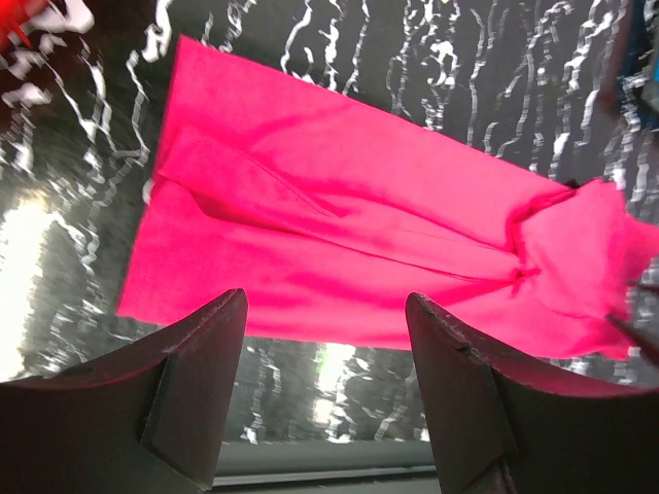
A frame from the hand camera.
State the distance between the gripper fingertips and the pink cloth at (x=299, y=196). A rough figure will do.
around 0.18 m

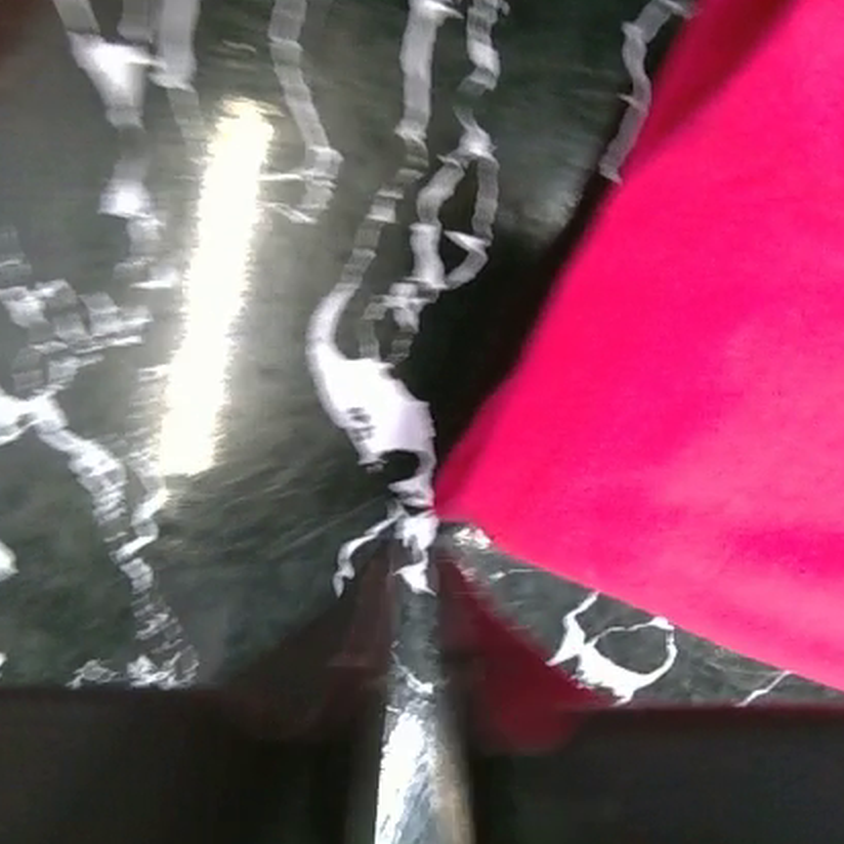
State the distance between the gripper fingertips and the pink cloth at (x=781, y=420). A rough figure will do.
around 0.07 m

